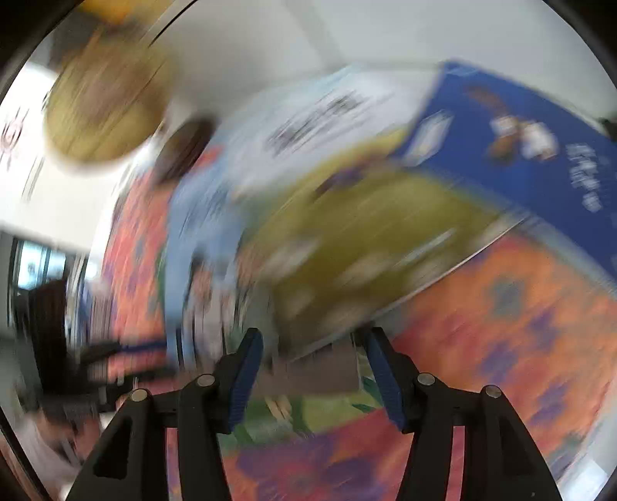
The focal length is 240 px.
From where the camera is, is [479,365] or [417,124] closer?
[479,365]

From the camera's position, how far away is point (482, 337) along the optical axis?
0.342ft

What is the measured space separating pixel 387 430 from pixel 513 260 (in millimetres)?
129

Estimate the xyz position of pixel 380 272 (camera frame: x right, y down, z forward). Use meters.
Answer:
(0.040, 0.001, 0.133)

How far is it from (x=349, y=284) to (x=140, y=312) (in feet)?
1.02

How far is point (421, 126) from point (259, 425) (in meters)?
0.27

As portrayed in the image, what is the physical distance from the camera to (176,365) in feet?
0.63

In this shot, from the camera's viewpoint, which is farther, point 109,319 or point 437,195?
point 109,319

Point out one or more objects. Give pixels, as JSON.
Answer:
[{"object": "globe", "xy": [100, 108]}, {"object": "dark blue book", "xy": [520, 162]}]

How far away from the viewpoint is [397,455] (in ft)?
0.35

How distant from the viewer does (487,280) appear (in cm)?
11.0

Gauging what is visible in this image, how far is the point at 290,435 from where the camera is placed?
0.469 feet

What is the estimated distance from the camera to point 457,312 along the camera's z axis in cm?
11.5

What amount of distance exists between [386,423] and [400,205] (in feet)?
0.45

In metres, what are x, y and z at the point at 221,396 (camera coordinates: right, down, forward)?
(-0.030, 0.042, 0.067)

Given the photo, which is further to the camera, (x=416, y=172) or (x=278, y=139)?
(x=278, y=139)

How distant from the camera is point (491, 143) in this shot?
0.12m

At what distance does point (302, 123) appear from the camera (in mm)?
200
